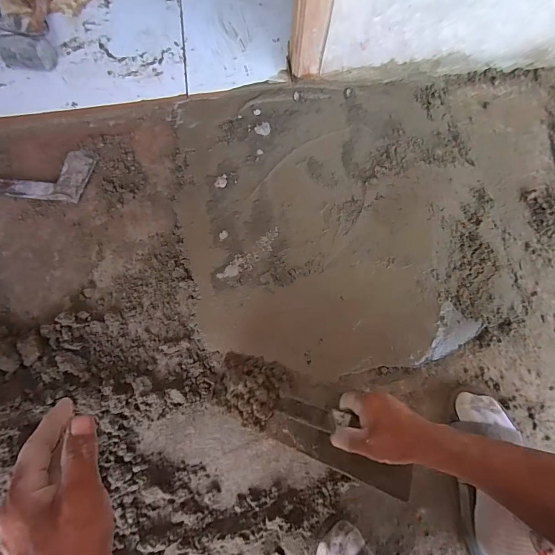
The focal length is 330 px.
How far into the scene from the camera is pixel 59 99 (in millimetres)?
659

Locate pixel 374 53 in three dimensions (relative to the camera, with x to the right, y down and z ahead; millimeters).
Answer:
(191, -445, 628)

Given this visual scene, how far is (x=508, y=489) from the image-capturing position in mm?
336

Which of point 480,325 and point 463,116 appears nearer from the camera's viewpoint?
point 480,325

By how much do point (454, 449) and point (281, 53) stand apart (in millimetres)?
756

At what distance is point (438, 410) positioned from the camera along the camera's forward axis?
23.85 inches

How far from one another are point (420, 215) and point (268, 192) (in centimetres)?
29.4

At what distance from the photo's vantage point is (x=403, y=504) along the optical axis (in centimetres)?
58.3

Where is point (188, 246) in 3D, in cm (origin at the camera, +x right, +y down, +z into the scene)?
(-17.2, -6.3, 63.1)

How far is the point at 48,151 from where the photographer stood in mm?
669

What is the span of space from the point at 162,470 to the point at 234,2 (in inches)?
38.02

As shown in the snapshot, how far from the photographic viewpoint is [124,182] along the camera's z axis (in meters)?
0.655

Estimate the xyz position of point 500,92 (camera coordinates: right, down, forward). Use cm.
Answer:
(49.7, -41.8, 72.7)

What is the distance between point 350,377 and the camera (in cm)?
60.6

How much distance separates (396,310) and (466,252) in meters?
0.180

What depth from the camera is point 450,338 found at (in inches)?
24.42

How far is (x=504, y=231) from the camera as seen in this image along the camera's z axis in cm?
66.6

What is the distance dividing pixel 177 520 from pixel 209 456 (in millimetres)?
95

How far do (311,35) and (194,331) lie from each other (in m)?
0.574

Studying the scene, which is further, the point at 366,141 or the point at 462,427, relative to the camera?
the point at 366,141

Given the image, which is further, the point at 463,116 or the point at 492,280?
the point at 463,116
